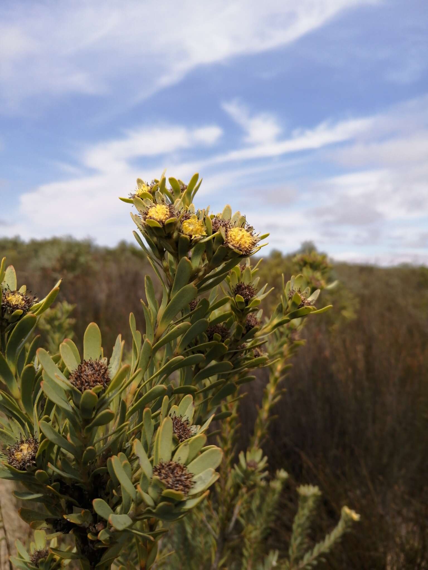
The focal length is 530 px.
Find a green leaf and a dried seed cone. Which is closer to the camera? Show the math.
Green leaf: at (19, 338), depth ~ 29.0 cm
Dried seed cone: at (174, 476), depth ~ 25.3 cm
Depths: 25.3 < 29.0
Answer: dried seed cone
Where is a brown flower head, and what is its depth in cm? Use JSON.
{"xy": [90, 375], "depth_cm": 26.8}
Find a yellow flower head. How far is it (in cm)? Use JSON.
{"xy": [22, 453], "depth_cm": 27.6}
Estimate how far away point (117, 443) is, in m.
0.292
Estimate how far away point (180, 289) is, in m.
0.296
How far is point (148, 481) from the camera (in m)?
0.254
